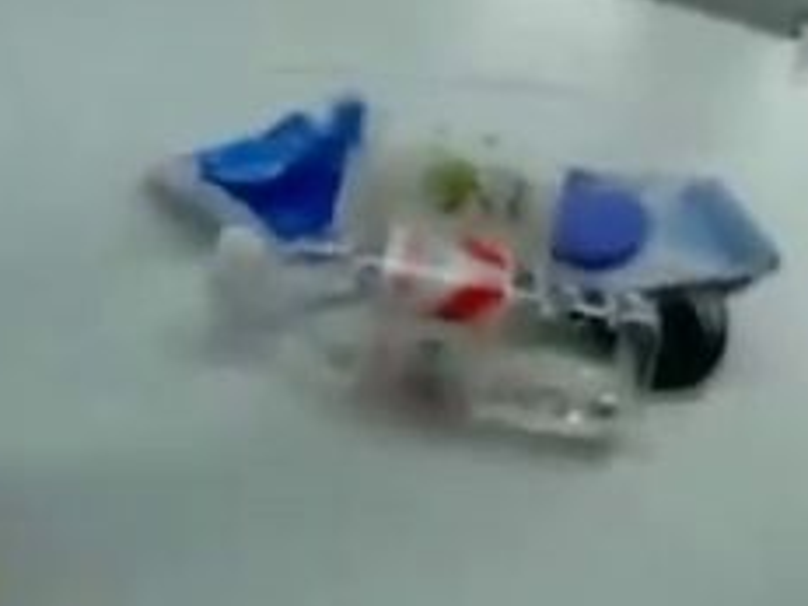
Ignoring the half of the frame that the blue lid located at column 599, row 218 is missing from, which half remains to look at, right or left? Answer: right
If this photo were rotated 90 degrees clockwise, would the bottle located at column 428, row 324 be above or below the blue lid located at column 599, row 218? Answer: above
Trimming the image from the top edge downward, which of the blue lid located at column 599, row 218 or the bottle located at column 428, row 324 stays visible longer? Answer: the bottle
